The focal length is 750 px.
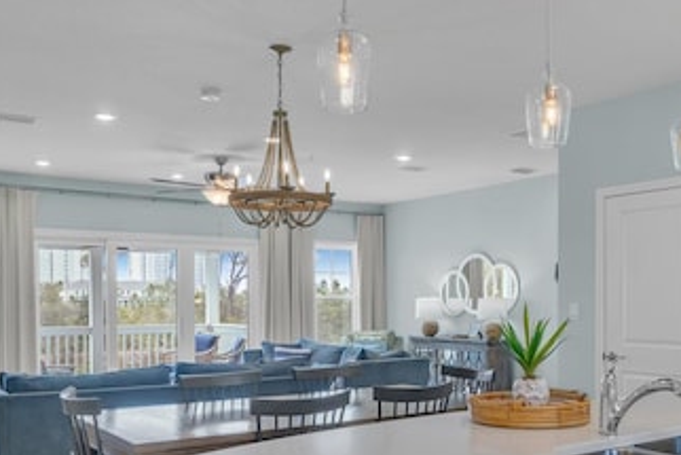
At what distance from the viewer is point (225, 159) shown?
7.24 m

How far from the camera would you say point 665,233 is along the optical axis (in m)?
4.62

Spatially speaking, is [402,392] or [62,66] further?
[62,66]

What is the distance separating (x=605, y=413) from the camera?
2.21m

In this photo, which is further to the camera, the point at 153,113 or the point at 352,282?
the point at 352,282

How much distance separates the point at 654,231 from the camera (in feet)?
15.4

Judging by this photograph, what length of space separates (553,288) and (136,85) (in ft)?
15.5

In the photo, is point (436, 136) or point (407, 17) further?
point (436, 136)

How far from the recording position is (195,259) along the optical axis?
919 cm

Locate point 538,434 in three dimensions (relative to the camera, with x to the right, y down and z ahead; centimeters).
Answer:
(59, 62, 217)

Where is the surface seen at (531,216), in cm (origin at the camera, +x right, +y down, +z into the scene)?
(208, -11, 809)

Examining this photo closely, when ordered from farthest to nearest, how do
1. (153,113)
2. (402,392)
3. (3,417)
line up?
(153,113), (3,417), (402,392)

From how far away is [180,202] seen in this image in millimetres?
9133

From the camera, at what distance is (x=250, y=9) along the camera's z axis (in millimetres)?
3634

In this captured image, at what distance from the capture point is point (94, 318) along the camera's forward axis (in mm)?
8611

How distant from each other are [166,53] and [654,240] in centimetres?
312

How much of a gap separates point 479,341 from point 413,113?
3292mm

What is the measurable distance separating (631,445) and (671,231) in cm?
282

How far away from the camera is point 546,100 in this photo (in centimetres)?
263

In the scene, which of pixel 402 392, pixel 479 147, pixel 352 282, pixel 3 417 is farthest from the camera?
pixel 352 282

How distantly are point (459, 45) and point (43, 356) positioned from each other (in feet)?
20.3

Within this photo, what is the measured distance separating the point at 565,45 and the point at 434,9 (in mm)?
866

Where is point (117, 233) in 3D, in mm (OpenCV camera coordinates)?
(-2488, 95, 8745)
